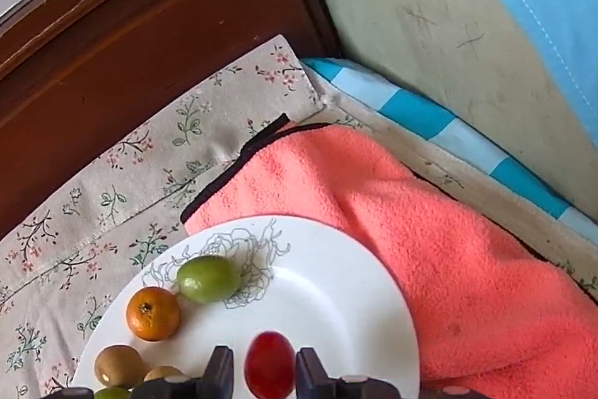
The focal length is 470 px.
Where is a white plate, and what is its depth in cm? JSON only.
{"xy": [313, 286], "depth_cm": 23.7}
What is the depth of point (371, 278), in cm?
21.6
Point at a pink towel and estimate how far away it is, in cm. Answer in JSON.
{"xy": [502, 323], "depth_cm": 17.3}
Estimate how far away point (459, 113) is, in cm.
29.9
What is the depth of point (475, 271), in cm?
19.5
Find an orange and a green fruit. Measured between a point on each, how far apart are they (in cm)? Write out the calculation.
Orange: at (151, 312), depth ≈ 25.3 cm
Green fruit: at (207, 277), depth ≈ 25.0 cm
Offset in the image plane ≈ 3.7 cm
Depth offset = 25.3 - 25.0 = 0.3 cm
Distance = sqrt(offset in the image plane^2 + depth offset^2) = sqrt(3.7^2 + 0.3^2) = 3.7 cm
